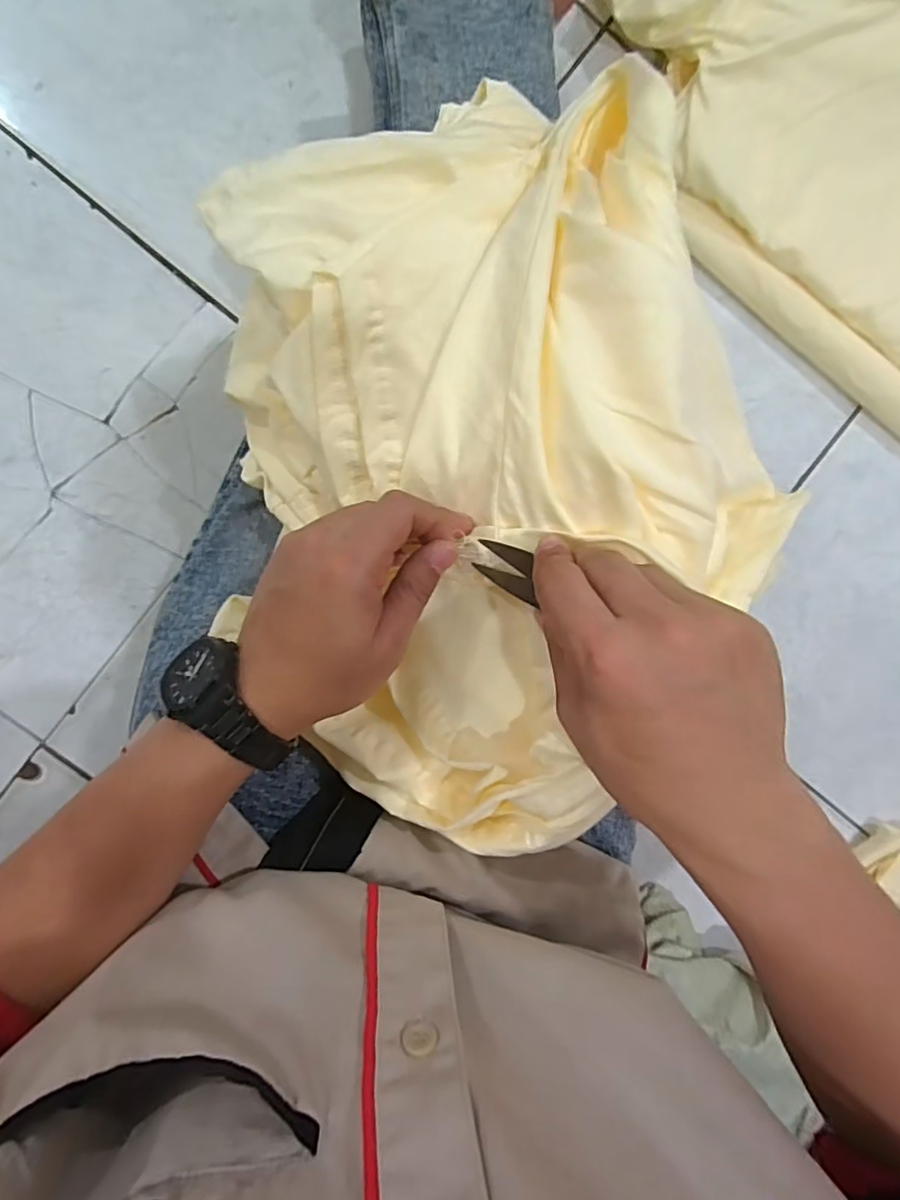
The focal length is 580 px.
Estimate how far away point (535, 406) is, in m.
0.260
